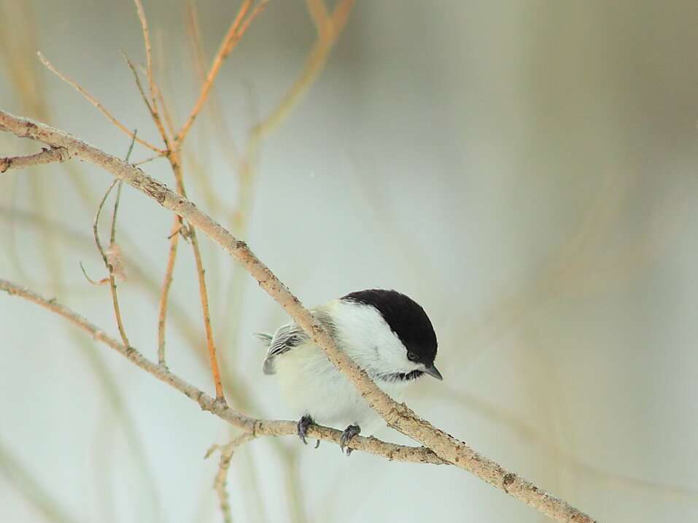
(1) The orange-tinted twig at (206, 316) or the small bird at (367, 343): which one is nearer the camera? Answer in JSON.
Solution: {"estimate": "orange-tinted twig"}
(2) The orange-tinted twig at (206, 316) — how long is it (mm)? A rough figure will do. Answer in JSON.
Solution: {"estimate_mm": 51}
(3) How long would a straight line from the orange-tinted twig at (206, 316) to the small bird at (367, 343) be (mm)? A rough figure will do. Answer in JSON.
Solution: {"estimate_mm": 91}
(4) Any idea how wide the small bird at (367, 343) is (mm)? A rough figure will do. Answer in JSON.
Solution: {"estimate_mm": 60}
